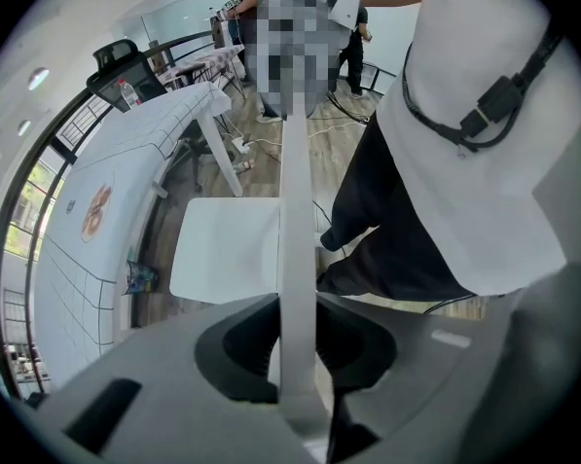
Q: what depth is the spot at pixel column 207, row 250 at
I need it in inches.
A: 18.8in
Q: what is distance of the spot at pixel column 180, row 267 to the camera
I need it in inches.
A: 18.1in
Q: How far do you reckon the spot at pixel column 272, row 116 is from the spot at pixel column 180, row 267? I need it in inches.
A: 64.3in
